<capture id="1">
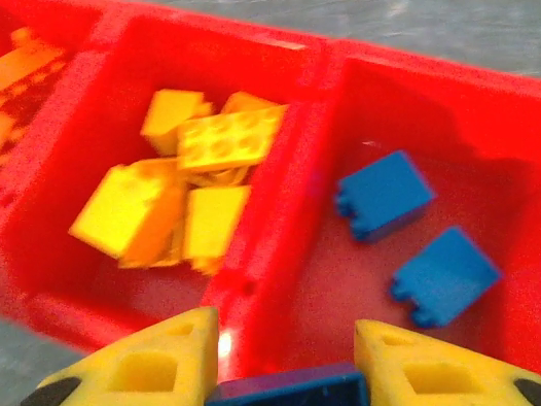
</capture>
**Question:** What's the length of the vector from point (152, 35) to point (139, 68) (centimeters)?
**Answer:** 2.1

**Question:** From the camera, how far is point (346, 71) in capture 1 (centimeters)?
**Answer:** 18.5

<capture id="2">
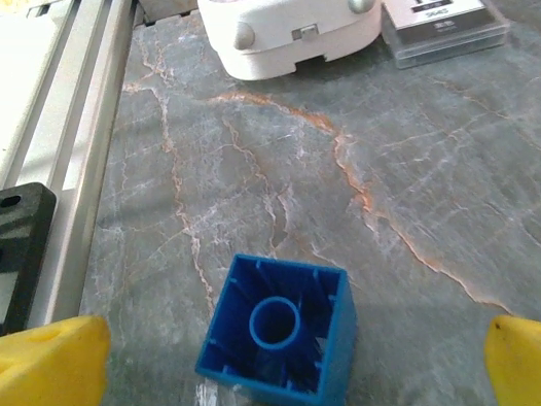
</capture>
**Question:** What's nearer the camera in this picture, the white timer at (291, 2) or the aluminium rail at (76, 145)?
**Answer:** white timer

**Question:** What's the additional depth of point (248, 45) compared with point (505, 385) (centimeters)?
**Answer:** 9.8

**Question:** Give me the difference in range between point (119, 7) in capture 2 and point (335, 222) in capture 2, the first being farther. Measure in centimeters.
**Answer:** 15.0

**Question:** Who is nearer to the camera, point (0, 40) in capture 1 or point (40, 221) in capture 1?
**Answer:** point (40, 221) in capture 1

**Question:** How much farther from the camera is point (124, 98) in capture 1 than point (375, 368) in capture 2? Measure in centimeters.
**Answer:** 10.3

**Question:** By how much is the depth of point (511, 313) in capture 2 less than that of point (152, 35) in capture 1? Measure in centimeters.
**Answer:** 9.9

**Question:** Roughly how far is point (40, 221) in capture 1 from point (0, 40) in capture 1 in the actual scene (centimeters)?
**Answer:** 15.1

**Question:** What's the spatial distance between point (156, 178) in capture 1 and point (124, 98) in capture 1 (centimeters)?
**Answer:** 5.9

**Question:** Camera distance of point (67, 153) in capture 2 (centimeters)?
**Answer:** 22.5

